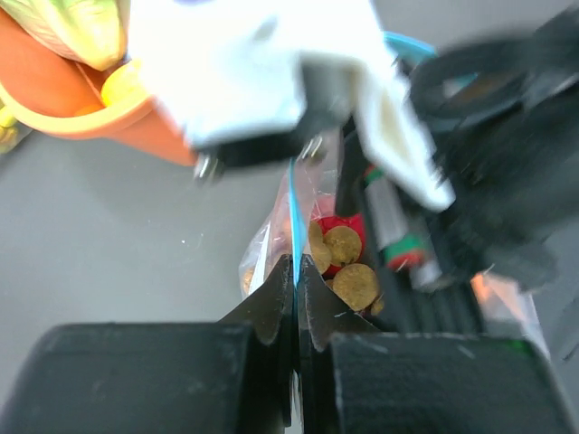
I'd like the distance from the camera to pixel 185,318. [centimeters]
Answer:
34 cm
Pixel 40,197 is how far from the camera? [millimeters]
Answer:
394 mm
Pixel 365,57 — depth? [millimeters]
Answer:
65 mm
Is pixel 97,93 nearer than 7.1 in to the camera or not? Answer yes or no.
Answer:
No
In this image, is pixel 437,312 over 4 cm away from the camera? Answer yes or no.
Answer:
Yes
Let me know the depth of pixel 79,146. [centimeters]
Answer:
39 cm
